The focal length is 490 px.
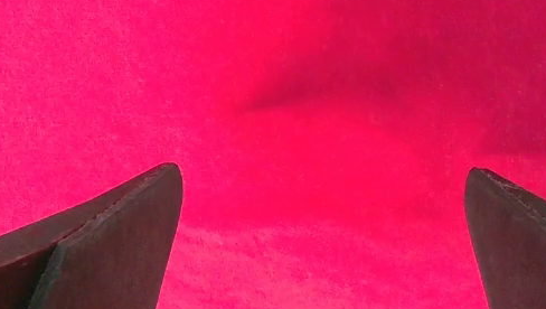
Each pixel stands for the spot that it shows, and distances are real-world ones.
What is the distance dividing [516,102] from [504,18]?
2.8 centimetres

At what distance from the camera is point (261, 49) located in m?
0.153

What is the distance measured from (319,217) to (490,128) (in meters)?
0.071

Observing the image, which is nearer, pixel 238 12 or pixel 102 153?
pixel 238 12

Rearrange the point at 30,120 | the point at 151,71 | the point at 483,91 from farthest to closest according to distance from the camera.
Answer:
the point at 30,120
the point at 151,71
the point at 483,91

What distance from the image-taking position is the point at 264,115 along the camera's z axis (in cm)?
16.6

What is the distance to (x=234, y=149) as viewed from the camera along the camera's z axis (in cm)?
17.6

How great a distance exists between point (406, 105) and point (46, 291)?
0.111 m

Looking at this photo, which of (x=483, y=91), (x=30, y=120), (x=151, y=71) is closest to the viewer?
(x=483, y=91)

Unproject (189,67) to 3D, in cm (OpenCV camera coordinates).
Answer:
(-2.7, -2.9, 16.3)

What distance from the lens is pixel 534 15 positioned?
0.129m

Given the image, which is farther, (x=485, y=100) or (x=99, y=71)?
(x=99, y=71)

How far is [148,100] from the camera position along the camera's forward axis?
173mm

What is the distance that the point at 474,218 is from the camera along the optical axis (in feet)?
0.449

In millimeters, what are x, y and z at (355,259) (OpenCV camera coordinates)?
(33, 41, 193)

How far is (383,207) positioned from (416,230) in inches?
0.63

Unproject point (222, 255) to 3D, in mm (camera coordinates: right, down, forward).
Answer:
(-20, 41, 206)

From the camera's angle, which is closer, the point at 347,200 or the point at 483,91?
the point at 483,91

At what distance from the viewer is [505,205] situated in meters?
0.112

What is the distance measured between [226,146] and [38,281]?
9.8 cm

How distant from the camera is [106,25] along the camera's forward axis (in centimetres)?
16.1

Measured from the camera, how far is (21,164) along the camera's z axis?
0.202 m

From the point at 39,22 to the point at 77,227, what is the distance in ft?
0.316
